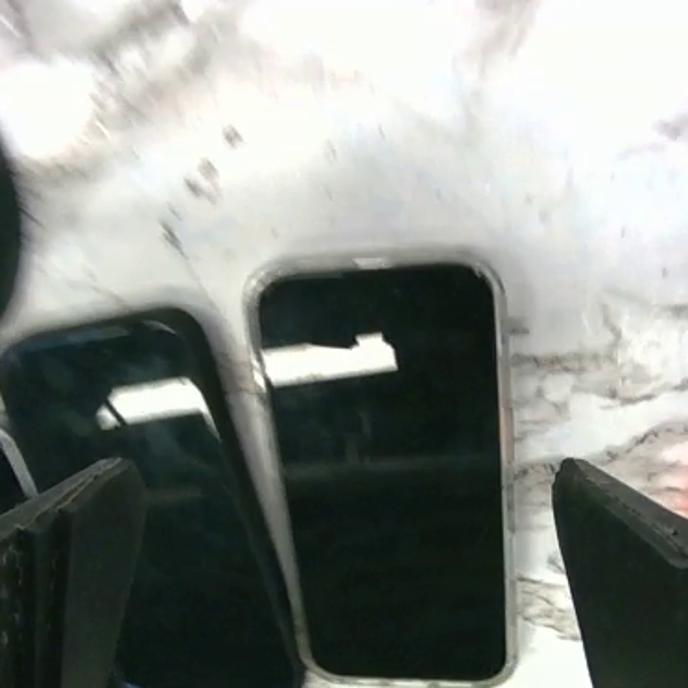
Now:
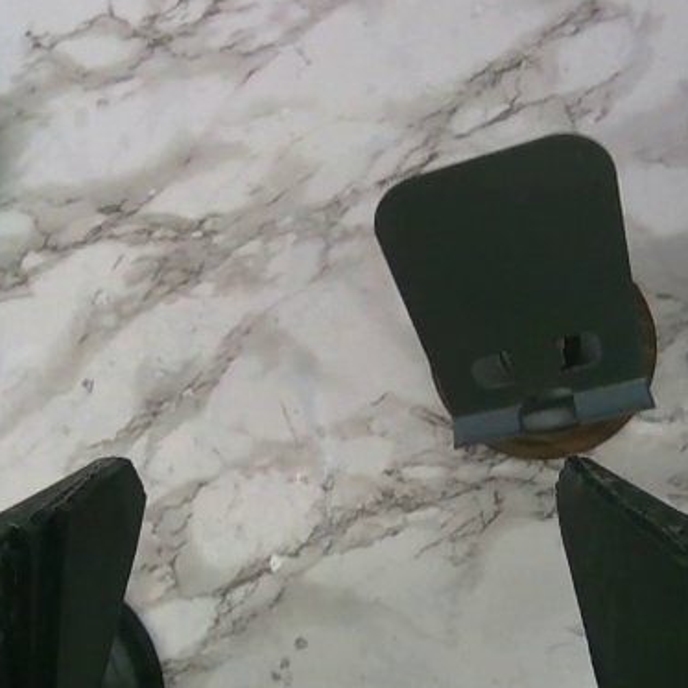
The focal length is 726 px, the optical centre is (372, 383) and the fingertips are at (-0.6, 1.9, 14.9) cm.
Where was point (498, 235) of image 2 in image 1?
out of view
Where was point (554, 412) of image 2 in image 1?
out of view
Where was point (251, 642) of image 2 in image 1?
[154, 136]
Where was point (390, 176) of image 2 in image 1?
out of view
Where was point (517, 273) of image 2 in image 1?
out of view
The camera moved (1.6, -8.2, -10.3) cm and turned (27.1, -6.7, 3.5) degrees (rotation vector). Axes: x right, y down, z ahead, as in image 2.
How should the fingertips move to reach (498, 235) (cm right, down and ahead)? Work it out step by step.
Match in image 1: out of view, so can't triangulate
Depth ≈ 20.4 cm
Right of the camera = (x - centre x) · depth / focal length = (498 - 372) · 20.4 / 726 = 3.5 cm
Down from the camera = (y - centre y) · depth / focal length = (235 - 383) · 20.4 / 726 = -4.2 cm
Offset = (right, down, depth) - fingertips = (3.5, -4.2, 20.4) - (-0.6, 1.9, 14.9) = (4.1, -6.1, 5.5) cm
Is that point where the fingertips would close? no
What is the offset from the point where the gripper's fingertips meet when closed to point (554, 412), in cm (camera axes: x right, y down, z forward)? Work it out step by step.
Match in image 1: out of view, so can't triangulate
Depth ≈ 24.7 cm
Right of the camera = (x - centre x) · depth / focal length = (554 - 372) · 24.7 / 726 = 6.2 cm
Down from the camera = (y - centre y) · depth / focal length = (412 - 383) · 24.7 / 726 = 1.0 cm
Offset = (right, down, depth) - fingertips = (6.2, 1.0, 24.7) - (-0.6, 1.9, 14.9) = (6.8, -0.9, 9.8) cm
Is that point where the fingertips would close? no
